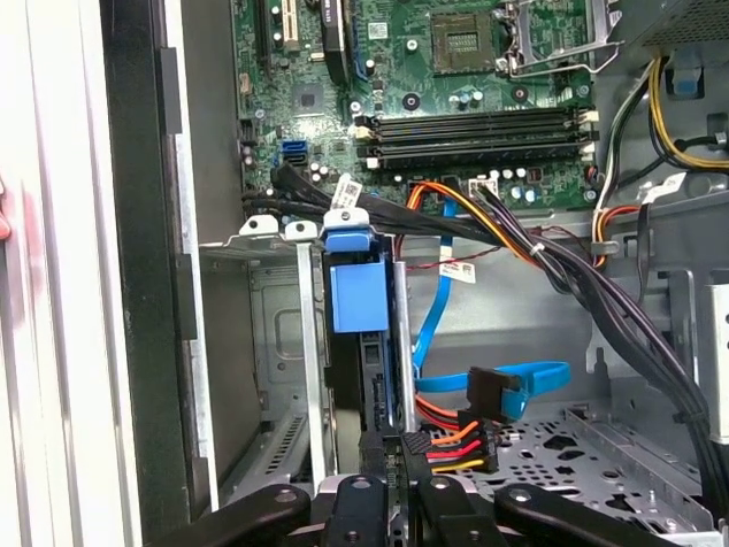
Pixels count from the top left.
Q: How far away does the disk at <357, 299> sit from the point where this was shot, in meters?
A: 0.177 m
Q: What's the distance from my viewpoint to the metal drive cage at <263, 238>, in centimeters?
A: 18.3 cm
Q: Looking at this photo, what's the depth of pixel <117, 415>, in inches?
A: 13.5 in
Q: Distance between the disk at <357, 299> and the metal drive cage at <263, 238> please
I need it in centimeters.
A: 4.5 cm
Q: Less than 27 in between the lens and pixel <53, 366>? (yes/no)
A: yes
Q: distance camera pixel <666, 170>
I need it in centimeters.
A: 32.0 cm
